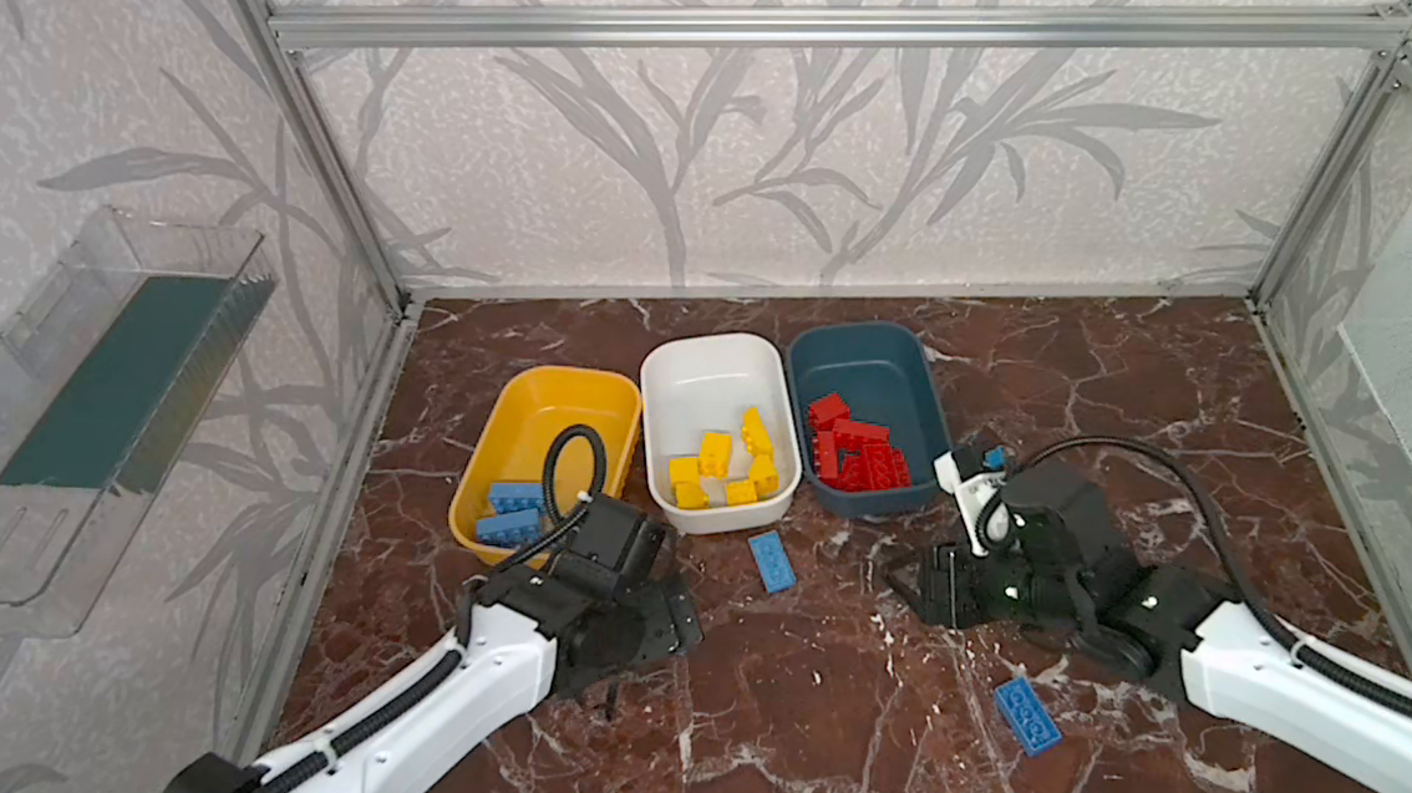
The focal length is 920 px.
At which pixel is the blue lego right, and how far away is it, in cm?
(1017, 699), 86.7 cm
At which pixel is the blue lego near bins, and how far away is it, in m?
(775, 569), 0.970 m
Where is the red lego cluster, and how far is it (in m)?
(852, 456), 1.038 m
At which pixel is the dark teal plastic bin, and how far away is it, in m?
(888, 372), 1.136 m
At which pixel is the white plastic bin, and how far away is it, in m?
(694, 386), 1.115 m
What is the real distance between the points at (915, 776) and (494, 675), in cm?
45.4
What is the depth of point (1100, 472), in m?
1.05
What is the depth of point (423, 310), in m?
1.22
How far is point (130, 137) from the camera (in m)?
0.79
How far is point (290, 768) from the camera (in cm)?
44.0
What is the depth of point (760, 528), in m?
1.00
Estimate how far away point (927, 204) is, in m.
1.17
